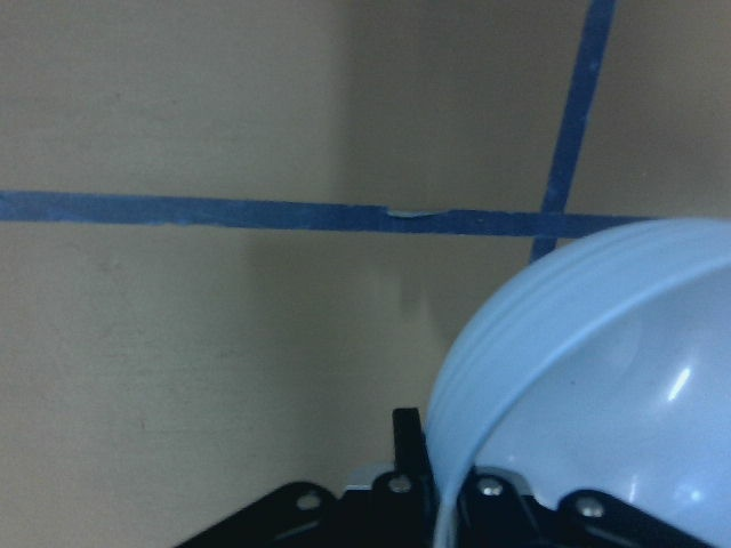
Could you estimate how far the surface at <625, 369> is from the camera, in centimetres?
17.2
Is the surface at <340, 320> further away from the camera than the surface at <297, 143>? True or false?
True
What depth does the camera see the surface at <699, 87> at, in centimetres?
19.3
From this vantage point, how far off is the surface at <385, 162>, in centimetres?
18.4
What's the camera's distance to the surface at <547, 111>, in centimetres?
18.7
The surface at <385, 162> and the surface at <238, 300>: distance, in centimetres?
7.3
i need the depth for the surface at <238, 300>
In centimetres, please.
19.4
